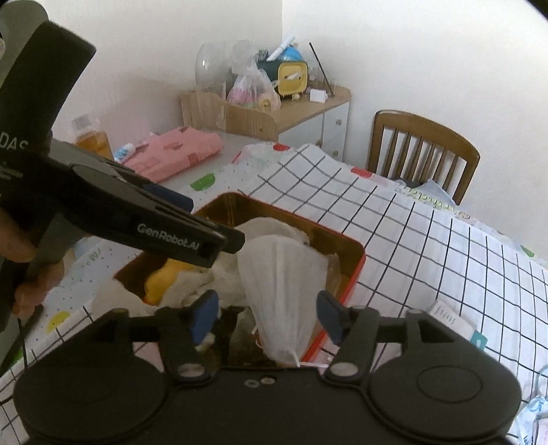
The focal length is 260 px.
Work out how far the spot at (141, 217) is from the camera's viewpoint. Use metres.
About 0.104 metres from the camera.
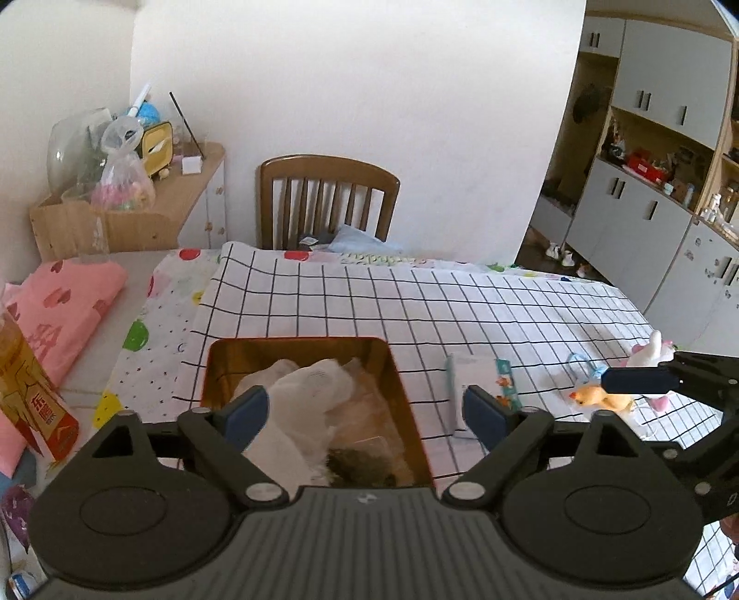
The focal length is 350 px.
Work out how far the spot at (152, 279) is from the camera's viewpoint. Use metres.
About 0.441 metres from the camera.
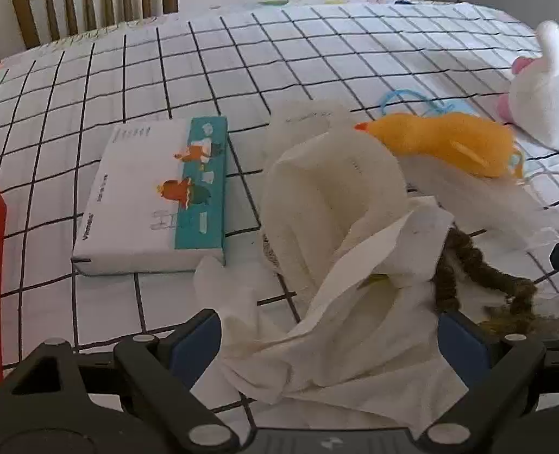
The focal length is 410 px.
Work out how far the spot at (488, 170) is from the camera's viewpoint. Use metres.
About 0.234 metres from the camera.
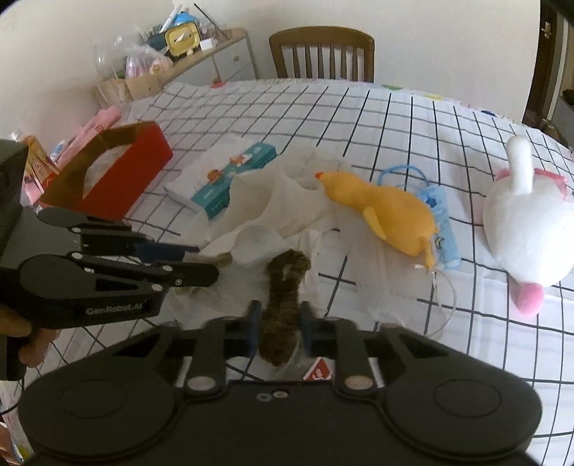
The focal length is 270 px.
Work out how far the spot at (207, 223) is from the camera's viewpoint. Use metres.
About 0.263 metres from the camera.
